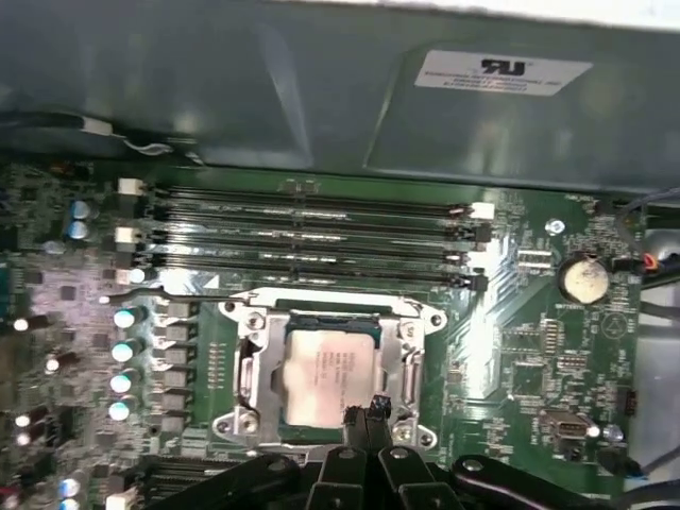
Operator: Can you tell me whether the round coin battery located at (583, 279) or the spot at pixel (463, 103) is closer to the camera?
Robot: spot at pixel (463, 103)
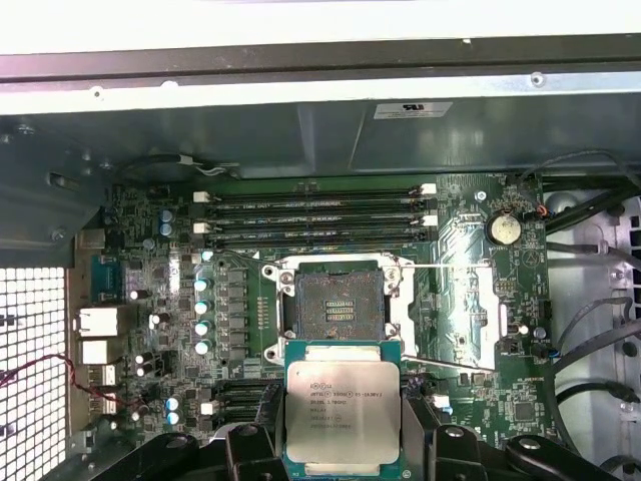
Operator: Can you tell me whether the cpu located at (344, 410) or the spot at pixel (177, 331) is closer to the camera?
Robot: cpu located at (344, 410)
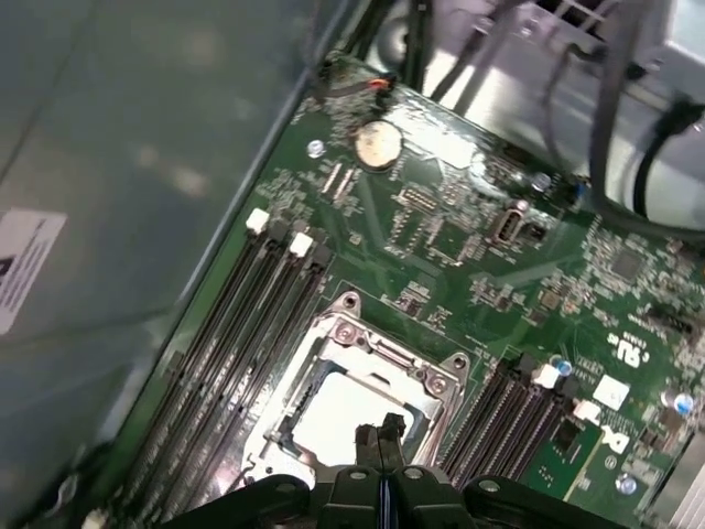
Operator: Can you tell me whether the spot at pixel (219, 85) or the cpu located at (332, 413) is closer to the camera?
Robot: spot at pixel (219, 85)
